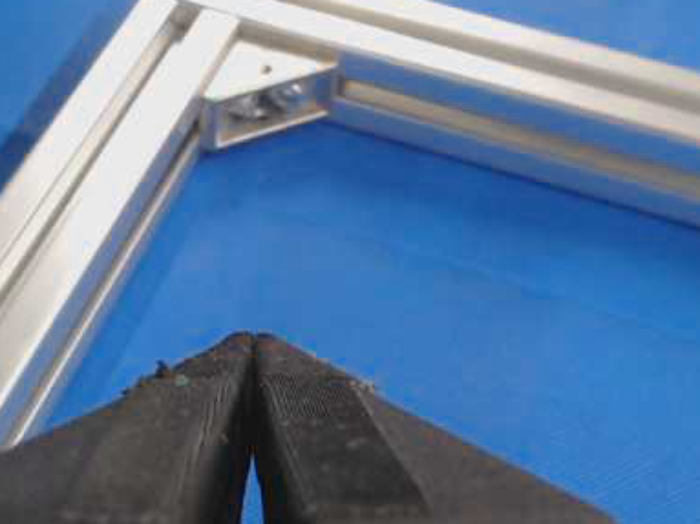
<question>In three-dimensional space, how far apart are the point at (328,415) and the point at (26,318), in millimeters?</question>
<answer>162 millimeters</answer>
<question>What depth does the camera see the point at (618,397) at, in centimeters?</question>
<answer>28.9 centimeters</answer>
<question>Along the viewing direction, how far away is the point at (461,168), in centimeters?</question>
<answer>33.7 centimeters</answer>
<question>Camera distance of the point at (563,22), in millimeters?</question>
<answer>390 millimeters</answer>
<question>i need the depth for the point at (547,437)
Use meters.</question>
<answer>0.278 meters</answer>
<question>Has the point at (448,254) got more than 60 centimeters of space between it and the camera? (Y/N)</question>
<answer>N</answer>
